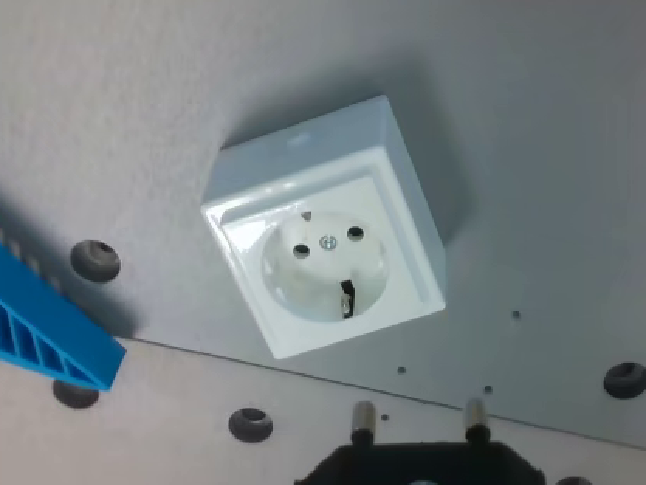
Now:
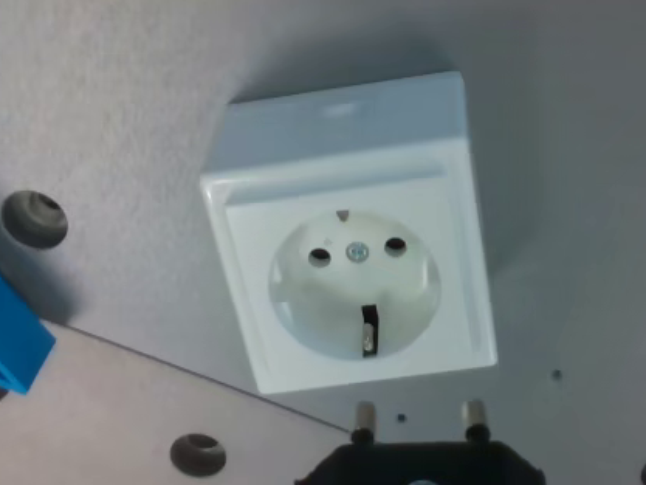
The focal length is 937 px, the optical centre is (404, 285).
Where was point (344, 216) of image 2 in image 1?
[308, 216]
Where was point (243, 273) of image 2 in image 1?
[245, 271]
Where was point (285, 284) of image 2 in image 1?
[277, 274]
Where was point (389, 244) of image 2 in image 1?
[350, 232]
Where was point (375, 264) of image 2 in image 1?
[343, 249]
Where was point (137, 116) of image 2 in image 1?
[155, 171]
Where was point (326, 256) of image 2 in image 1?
[305, 249]
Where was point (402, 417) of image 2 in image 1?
[402, 369]
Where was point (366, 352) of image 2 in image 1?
[345, 315]
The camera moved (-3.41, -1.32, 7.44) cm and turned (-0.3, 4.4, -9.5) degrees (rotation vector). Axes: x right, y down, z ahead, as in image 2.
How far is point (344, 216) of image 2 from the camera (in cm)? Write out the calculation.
Same point in image 1: (308, 216)
Lens distortion: small
Corrected for the turn = (308, 216) rotated by (0.3, -4.4, 9.5) degrees = (248, 189)
Shift in x = 248 - 344 = -96 px
Pixels from centre = 248 - 404 = -156 px
Depth = (focal length · move right - pixels from centre · move ahead) / shift = (937 · (-3.41) - (-156) · 7.44) / (-96) = (-3195.17 - (-1160.64)) / (-96) = -2034.53 / (-96) = 21.2 cm
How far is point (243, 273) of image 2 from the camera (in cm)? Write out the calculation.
Same point in image 1: (245, 271)
Lens distortion: small
Corrected for the turn = (245, 271) rotated by (0.3, -4.4, 9.5) degrees = (175, 233)
Shift in x = 175 - 243 = -68 px
Pixels from centre = 175 - 404 = -229 px
Depth = (focal length · move right - pixels from centre · move ahead) / shift = (937 · (-3.41) - (-229) · 7.44) / (-68) = (-3195.17 - (-1703.76)) / (-68) = -1491.41 / (-68) = 21.9 cm
